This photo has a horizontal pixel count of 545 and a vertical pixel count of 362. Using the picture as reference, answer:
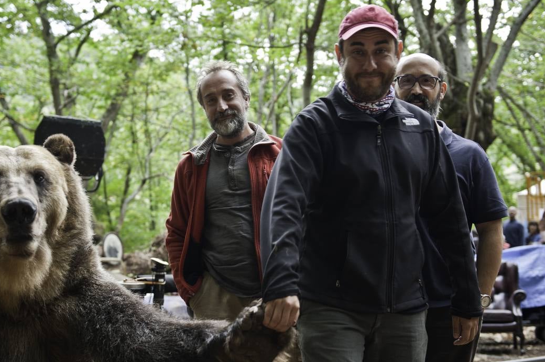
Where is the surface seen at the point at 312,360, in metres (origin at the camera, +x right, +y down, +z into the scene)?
(0.16, 0.73, 2.39)

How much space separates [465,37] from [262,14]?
6.08 m

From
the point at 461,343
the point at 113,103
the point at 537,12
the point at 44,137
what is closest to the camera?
the point at 461,343

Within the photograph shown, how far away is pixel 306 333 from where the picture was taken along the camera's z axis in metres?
2.45

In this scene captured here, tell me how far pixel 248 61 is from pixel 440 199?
532 inches

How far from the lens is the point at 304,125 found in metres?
2.51

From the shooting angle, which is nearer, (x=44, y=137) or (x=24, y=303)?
(x=24, y=303)

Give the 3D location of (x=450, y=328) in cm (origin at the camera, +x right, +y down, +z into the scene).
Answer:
(88, 73, 294)

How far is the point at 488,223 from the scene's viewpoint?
3.19 m

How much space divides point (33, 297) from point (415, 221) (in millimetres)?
1665

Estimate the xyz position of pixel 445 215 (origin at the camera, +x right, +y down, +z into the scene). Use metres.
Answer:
(0.81, 0.16, 2.80)

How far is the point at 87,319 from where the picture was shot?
2.37 m

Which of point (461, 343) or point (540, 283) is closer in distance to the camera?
point (461, 343)

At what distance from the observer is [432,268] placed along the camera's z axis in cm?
282

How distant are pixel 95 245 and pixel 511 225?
1261cm

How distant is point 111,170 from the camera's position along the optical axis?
2279cm

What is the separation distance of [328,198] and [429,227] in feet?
2.09

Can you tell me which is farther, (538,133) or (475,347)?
(538,133)

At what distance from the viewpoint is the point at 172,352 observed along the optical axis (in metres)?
2.22

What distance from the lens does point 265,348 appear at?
2004mm

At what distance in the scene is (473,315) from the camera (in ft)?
8.95

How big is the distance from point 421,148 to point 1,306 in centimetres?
192

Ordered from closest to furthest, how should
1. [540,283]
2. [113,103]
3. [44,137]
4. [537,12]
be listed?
[44,137]
[540,283]
[113,103]
[537,12]
